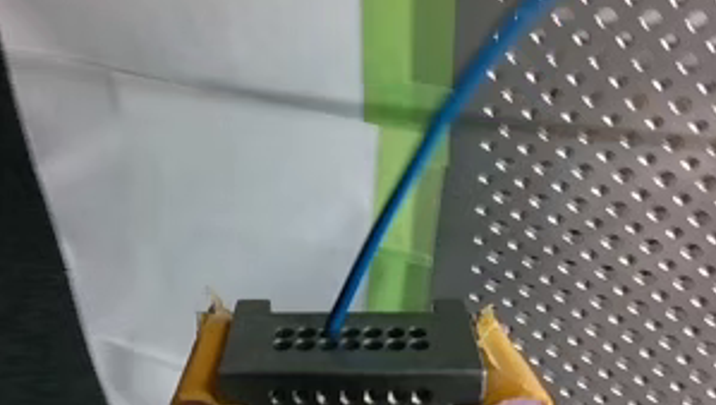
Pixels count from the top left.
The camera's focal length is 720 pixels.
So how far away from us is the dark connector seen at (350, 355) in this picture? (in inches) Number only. 4.5
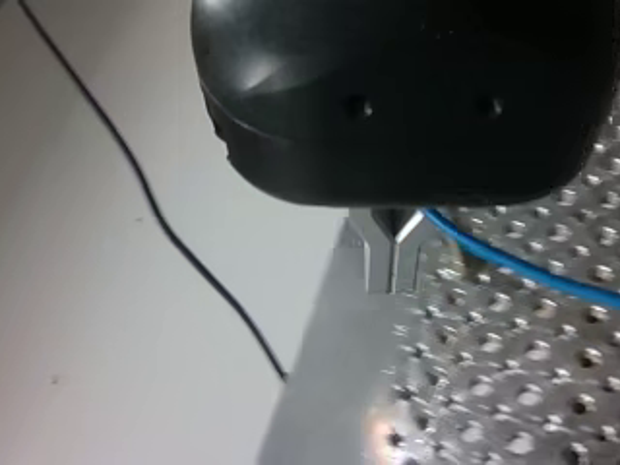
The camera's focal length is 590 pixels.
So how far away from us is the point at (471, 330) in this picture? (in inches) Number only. 10.4
